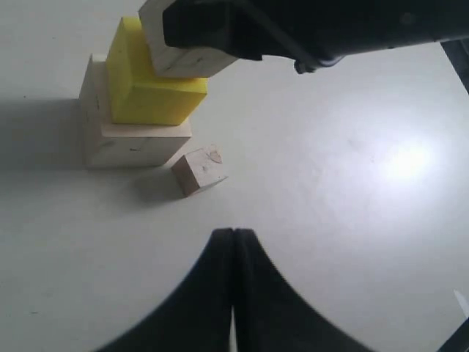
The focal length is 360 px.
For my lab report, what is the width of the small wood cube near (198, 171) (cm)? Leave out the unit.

5.4

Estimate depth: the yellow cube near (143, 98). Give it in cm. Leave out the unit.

27.4

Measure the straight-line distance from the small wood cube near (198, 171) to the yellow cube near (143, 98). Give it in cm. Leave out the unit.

11.9

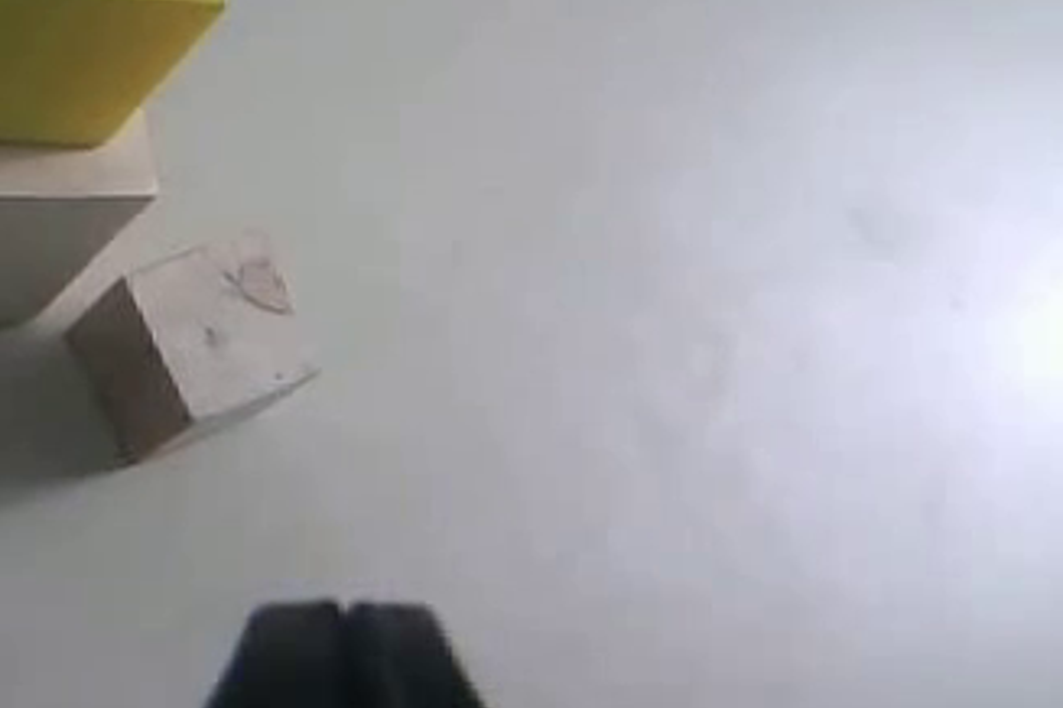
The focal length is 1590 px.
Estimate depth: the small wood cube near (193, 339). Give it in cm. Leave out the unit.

37.5

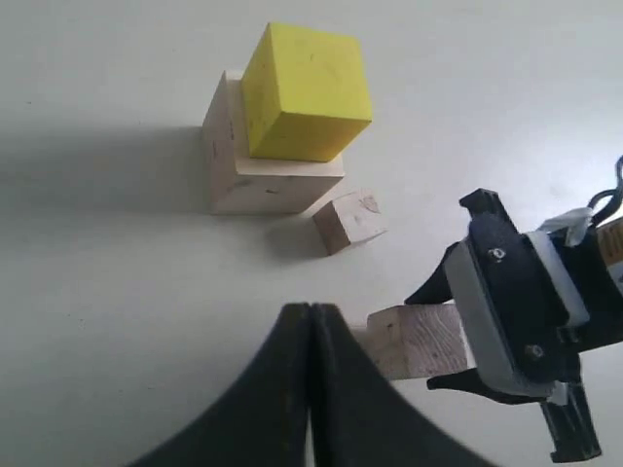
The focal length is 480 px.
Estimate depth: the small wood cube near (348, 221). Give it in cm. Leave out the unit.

38.0

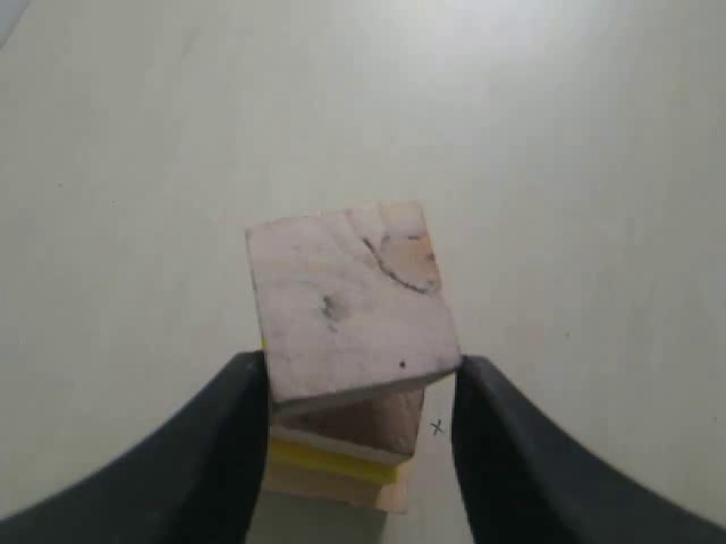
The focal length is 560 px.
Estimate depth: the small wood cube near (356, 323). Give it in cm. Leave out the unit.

11.3

